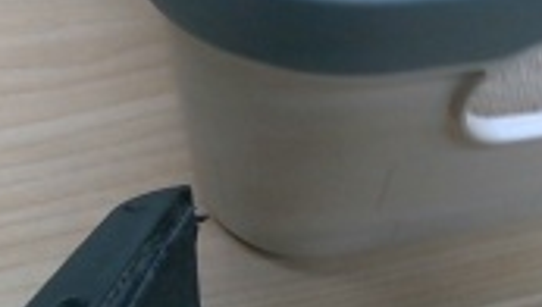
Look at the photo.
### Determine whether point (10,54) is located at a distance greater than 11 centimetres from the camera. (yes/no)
Yes.

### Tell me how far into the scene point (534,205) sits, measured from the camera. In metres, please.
0.17

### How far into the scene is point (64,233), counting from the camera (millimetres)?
178

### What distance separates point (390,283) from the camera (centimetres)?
17

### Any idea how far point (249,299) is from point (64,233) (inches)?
2

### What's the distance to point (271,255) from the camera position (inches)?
7

